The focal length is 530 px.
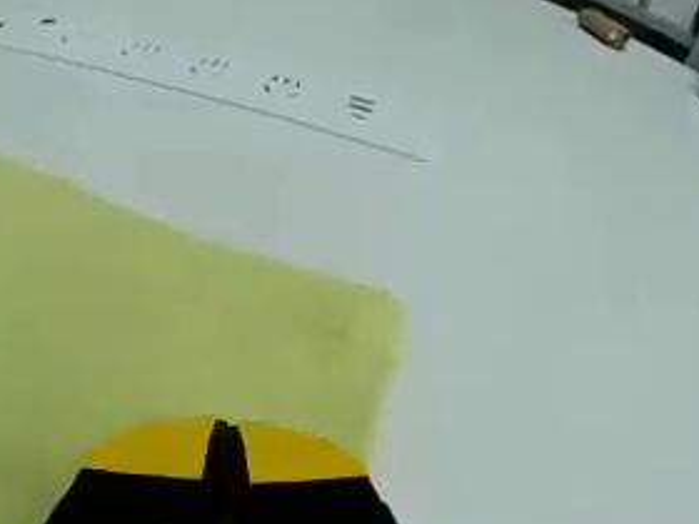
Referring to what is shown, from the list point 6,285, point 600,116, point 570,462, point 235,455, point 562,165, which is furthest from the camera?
point 600,116

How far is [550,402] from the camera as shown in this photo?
6.32 inches

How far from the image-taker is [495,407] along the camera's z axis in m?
0.154

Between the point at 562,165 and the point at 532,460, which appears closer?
the point at 532,460

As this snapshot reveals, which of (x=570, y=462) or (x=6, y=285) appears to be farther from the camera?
(x=570, y=462)

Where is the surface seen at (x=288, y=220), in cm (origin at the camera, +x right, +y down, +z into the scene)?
(-2.2, -1.5, 18.8)

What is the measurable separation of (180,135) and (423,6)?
35.5 cm

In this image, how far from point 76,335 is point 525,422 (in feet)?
0.434

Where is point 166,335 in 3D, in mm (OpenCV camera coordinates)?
(-48, 20, 133)

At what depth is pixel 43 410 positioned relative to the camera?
105 mm

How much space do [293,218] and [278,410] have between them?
8.2 centimetres

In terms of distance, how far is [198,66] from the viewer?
10.20 inches

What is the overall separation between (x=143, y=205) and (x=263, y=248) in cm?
4.5

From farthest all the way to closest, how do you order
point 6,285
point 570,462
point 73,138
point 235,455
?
1. point 73,138
2. point 570,462
3. point 6,285
4. point 235,455

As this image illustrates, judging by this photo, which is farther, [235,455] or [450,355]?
[450,355]

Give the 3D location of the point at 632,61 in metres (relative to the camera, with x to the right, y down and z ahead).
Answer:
(0.391, -0.235, 0.590)

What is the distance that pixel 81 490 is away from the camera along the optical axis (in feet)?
0.248

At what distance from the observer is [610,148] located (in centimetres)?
32.9

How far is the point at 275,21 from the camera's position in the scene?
0.340m

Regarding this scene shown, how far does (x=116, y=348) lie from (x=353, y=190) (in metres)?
0.118

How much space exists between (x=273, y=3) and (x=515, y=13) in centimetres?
34.7

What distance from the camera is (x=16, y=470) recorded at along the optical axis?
93 millimetres

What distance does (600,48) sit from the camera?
57.5 centimetres
